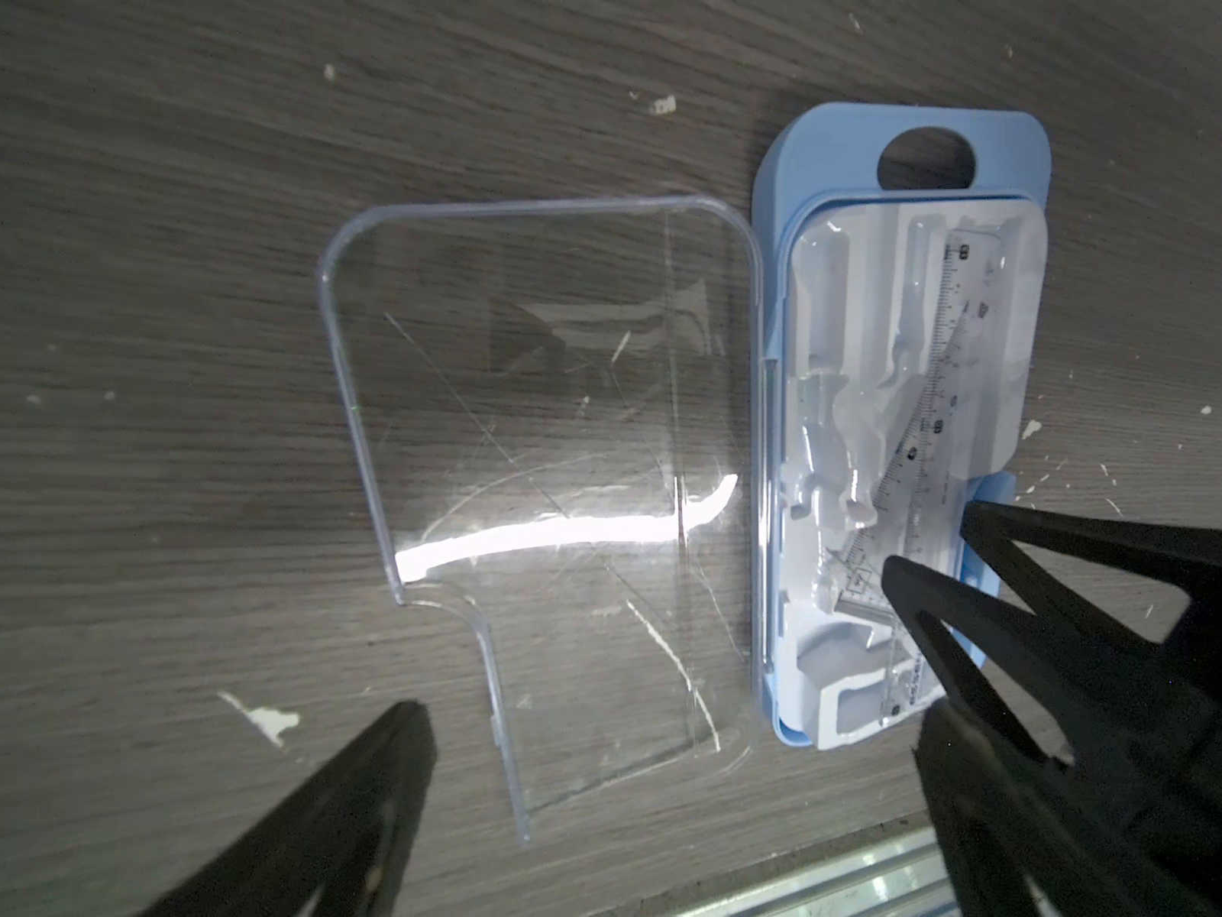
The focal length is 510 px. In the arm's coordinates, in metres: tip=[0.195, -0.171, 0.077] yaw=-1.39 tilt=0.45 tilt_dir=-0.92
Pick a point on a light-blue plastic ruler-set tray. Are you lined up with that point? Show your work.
Light-blue plastic ruler-set tray: at (675, 409)
Spot straight below the gripper: (573, 569)
Offset right in the image ≈ 0.032 m
Offset up in the image ≈ 0.043 m
Image right, in the arm's axes = (cos(yaw), sin(yaw)) = (cos(-1.39), sin(-1.39)) = (0.180, -0.984)
Image up, in the arm's axes = (-sin(yaw), cos(yaw)) = (0.984, 0.180)
Move = offset right × image right + offset up × image up = 0.032 × (0.180, -0.984) + 0.043 × (0.984, 0.180) = (0.048, -0.024) m
Target = tip + move = (0.195, -0.171) + (0.048, -0.024) = (0.243, -0.195) m
Distance to move = √(0.048² + (-0.024)²) = 0.054 m
Lined up (within 0.02 m)? 0.054 ≥ 0.02, so no
